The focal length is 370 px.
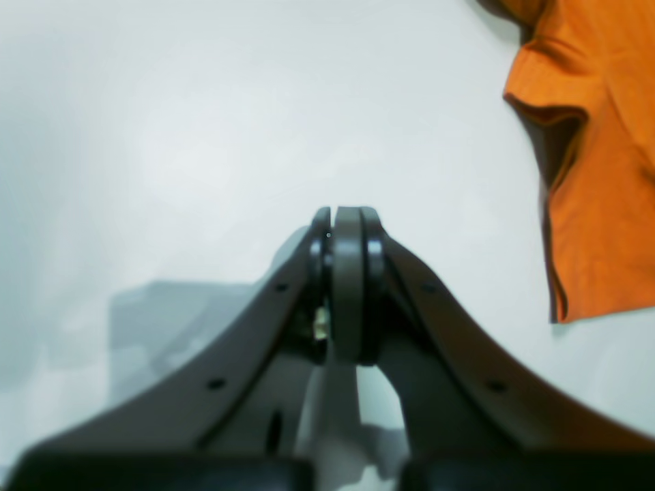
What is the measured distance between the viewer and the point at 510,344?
180mm

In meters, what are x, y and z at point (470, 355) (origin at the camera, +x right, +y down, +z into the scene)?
(0.025, 0.019, 0.063)

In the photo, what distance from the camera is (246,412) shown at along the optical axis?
58 millimetres

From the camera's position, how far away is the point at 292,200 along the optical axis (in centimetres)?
13.5

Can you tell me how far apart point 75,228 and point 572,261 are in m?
0.22

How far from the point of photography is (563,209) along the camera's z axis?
0.18 metres

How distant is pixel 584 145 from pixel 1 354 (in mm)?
237

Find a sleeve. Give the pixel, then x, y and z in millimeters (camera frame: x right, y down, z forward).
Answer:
[651, 149], at (189, -56, 204)

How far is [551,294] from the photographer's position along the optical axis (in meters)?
0.19

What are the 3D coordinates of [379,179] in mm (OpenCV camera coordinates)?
(21, -26, 147)

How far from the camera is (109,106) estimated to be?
0.11m

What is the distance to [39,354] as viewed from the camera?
0.11m

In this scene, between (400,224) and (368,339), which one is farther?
(400,224)

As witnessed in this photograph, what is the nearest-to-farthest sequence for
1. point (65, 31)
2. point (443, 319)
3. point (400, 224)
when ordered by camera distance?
point (443, 319)
point (65, 31)
point (400, 224)

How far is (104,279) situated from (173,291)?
0.02m

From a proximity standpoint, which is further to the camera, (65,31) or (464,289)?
(464,289)

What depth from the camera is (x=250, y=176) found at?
129mm

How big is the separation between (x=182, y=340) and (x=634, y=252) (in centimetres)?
24.3
